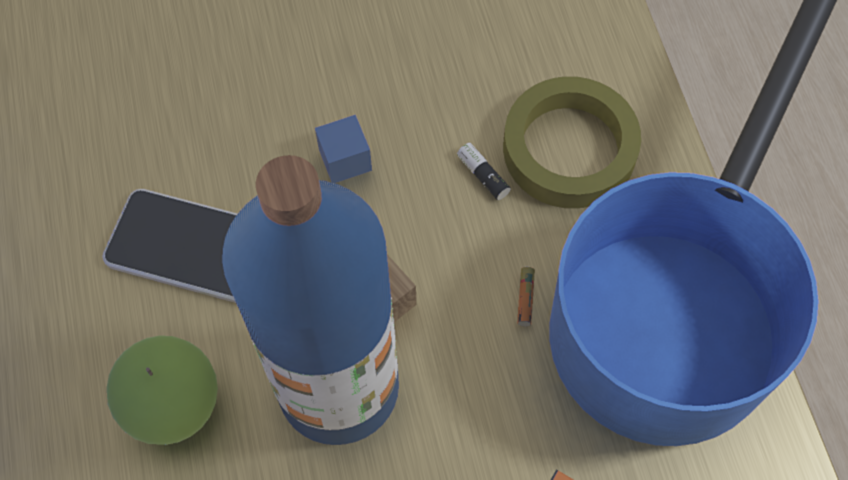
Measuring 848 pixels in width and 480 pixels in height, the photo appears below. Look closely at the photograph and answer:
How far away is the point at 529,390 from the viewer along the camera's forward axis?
2.675ft

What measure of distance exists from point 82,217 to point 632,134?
1.414 feet

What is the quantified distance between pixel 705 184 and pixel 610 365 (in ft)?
0.481

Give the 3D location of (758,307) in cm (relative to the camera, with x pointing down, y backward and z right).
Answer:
(5.0, -83.7, 24.7)

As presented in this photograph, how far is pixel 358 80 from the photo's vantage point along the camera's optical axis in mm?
929

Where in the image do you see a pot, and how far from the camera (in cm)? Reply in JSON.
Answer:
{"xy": [689, 286], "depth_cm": 84.4}

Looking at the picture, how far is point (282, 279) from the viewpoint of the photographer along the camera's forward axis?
0.570 meters

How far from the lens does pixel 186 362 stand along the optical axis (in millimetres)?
761

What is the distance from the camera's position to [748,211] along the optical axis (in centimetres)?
78.7

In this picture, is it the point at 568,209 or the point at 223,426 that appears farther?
the point at 568,209

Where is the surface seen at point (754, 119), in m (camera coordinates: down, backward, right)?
(-0.084, -0.791, 0.231)

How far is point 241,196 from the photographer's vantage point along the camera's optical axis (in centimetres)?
88.4

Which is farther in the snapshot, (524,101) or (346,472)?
(524,101)

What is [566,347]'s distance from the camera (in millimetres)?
762

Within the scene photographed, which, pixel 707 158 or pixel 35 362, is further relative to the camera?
pixel 707 158

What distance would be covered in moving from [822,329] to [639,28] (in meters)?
0.802

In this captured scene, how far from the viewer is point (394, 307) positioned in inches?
32.05

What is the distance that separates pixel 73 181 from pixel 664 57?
48.8 cm
